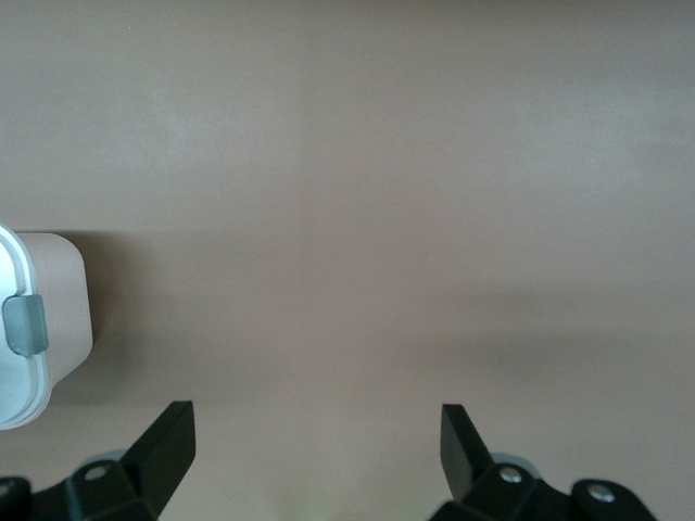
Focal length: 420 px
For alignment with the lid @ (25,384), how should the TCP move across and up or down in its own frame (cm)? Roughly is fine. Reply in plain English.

To center the lid @ (25,384) on the tool axis, the gripper moves 34 cm to the left and 10 cm down.

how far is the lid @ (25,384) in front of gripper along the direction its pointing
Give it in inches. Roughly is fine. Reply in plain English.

Only counting the approach direction, the lid @ (25,384) is forward of the fingertip plane by 11 in.

